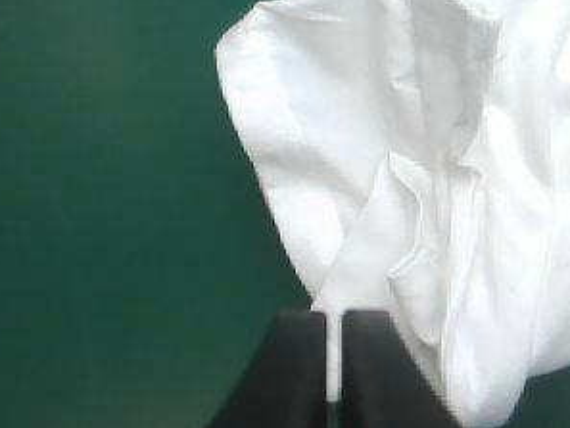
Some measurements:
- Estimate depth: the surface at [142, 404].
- 16.4 in
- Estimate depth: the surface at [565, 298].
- 13.1 in
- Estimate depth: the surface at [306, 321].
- 4.5 in
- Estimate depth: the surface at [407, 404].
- 3.7 in
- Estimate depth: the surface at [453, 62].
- 13.9 in
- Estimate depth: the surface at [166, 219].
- 16.6 in
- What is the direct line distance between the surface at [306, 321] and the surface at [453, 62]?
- 10.1 in
